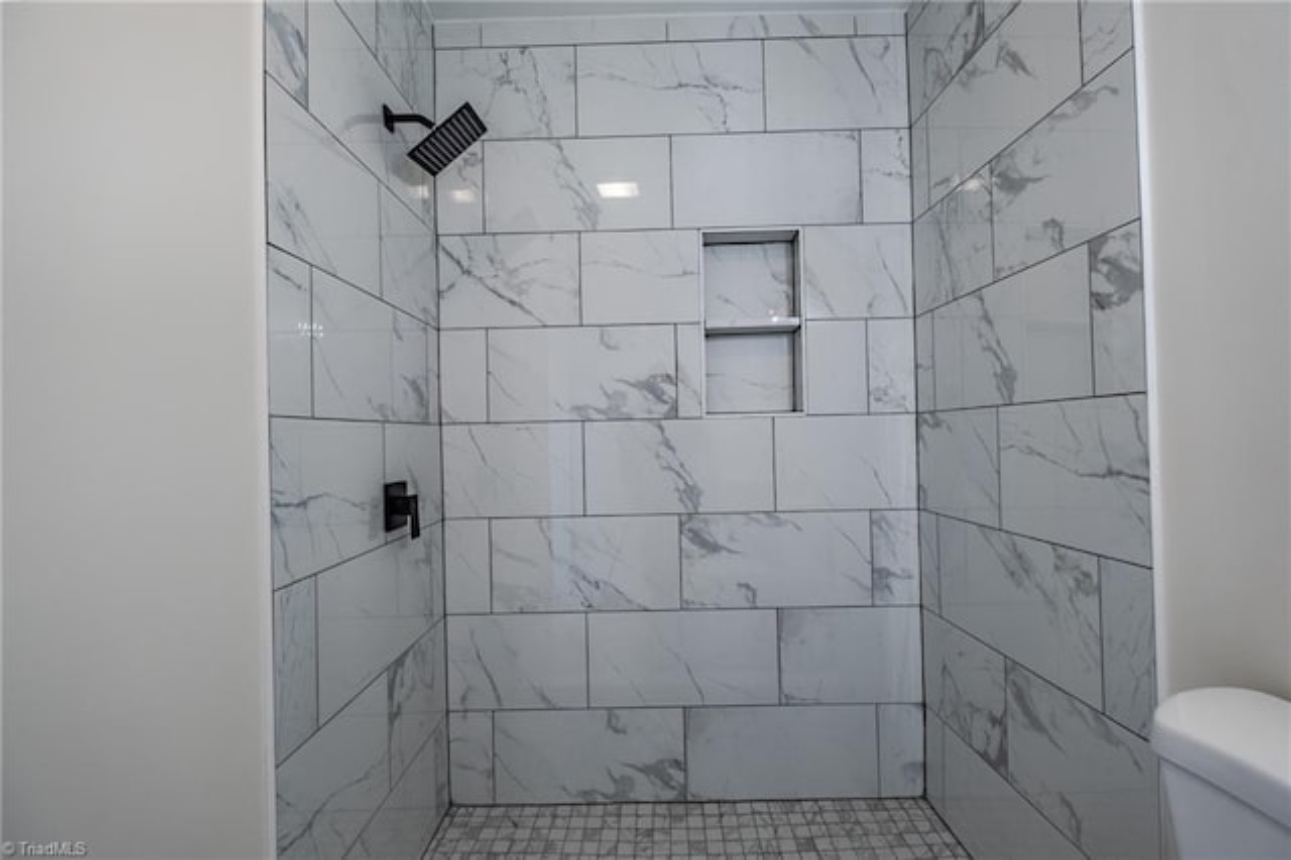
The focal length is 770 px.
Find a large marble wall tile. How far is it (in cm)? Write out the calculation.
Position in the image: (1068, 174)
Edges: (997, 273), (1132, 57)
Apparent span = sqrt((1132 - 997)**2 + (273 - 57)**2) = 255 px
Physical span ~ 51.8 cm
Distance = focal length * physical span / apparent span = 770 * 51.8 / 255 = 156.4 cm
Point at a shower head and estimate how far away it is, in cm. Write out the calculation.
Position in the image: (440, 136)
Edges: (386, 130), (481, 136)
Apparent span = sqrt((481 - 386)**2 + (136 - 130)**2) = 95 px
Physical span ~ 24.2 cm
Distance = focal length * physical span / apparent span = 770 * 24.2 / 95 = 196.1 cm
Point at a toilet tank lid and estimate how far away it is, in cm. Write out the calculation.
Position in the image: (1231, 743)
Edges: (1164, 701), (1289, 782)
Apparent span = sqrt((1289 - 1164)**2 + (782 - 701)**2) = 149 px
Physical span ~ 21.7 cm
Distance = focal length * physical span / apparent span = 770 * 21.7 / 149 = 112.1 cm
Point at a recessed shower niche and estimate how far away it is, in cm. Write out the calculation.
Position in the image: (753, 321)
Edges: (751, 231), (753, 410)
Apparent span = sqrt((753 - 751)**2 + (410 - 231)**2) = 179 px
Physical span ~ 55.9 cm
Distance = focal length * physical span / apparent span = 770 * 55.9 / 179 = 240.5 cm
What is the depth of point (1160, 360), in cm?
138.6
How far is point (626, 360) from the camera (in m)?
2.290
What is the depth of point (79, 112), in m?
1.343
